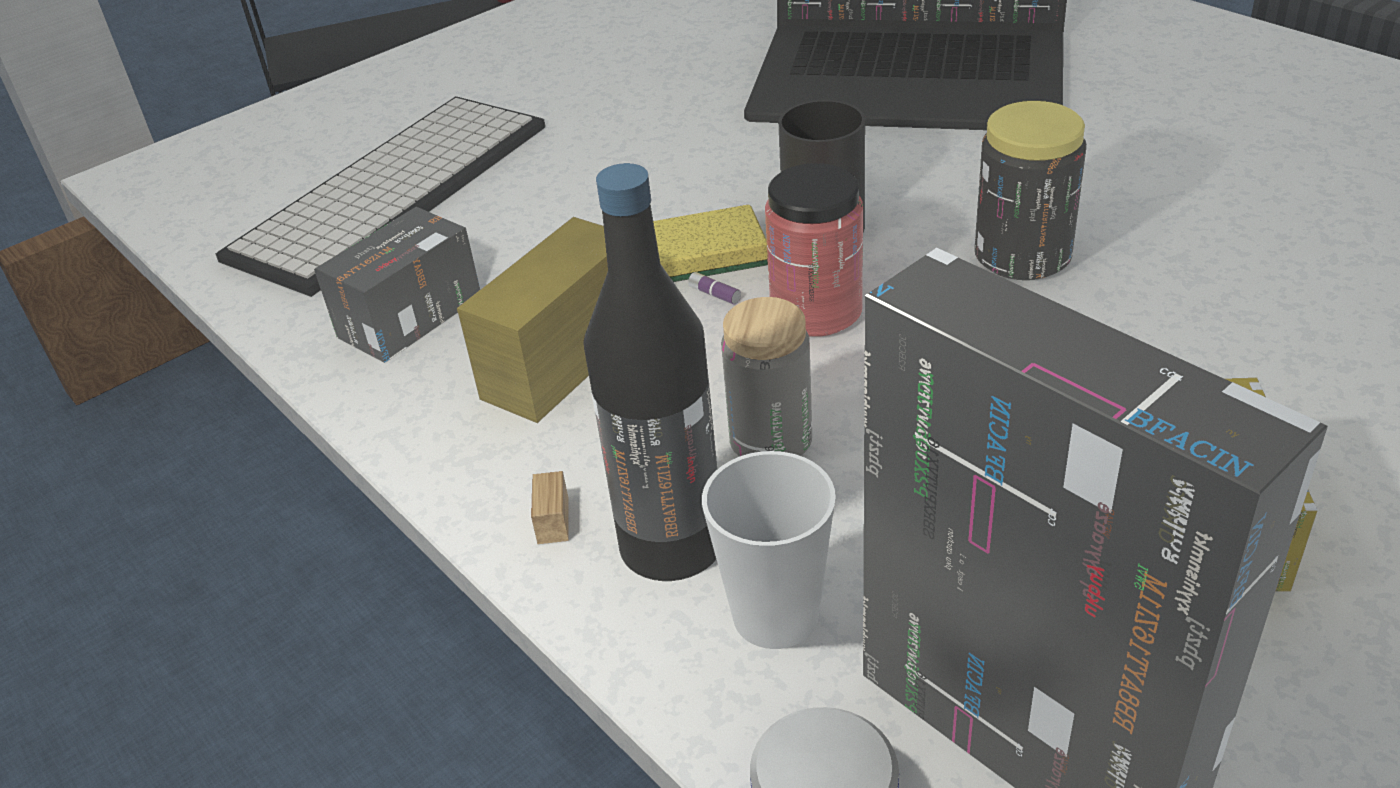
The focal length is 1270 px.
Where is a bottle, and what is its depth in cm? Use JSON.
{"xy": [649, 392], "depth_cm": 77.7}
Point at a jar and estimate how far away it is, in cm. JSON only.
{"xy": [767, 377], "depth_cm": 90.5}
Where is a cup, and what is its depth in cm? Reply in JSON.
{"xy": [778, 570], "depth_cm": 77.2}
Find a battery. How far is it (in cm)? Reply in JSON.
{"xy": [714, 288], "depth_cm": 113.2}
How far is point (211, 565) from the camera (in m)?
1.84
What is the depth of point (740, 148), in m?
1.34
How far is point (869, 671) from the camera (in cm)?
80.3
